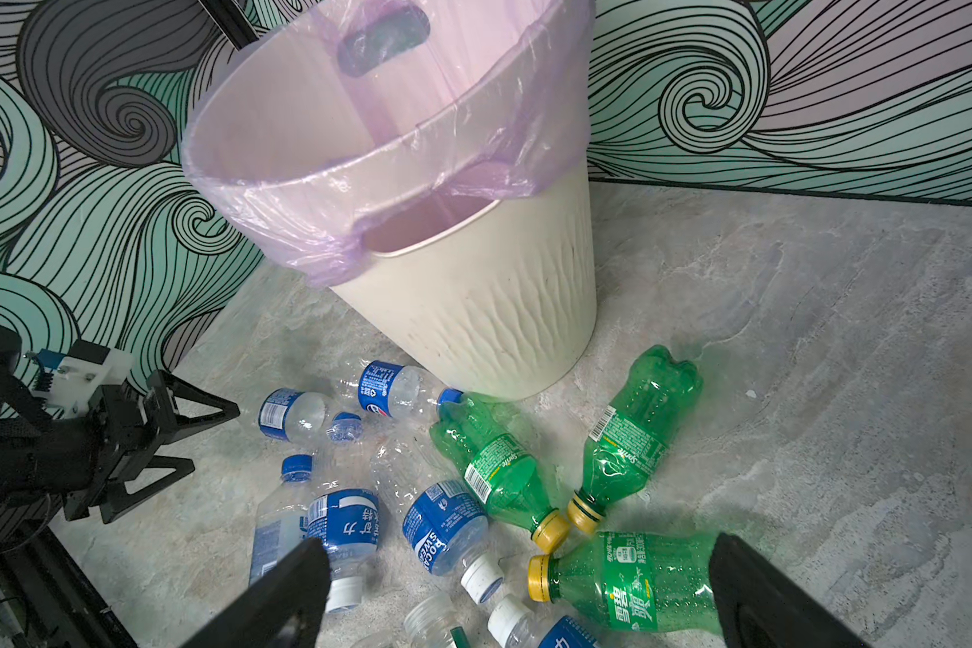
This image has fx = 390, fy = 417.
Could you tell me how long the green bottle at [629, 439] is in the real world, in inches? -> It measures roughly 6.0 inches.
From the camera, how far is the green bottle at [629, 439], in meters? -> Maybe 0.316 meters.
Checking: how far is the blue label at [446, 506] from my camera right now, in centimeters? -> Depth: 32.9 centimeters.
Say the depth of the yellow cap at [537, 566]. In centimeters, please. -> It's 30.4 centimeters away.
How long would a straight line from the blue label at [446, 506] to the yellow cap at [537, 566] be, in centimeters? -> Close to 8.7 centimeters.
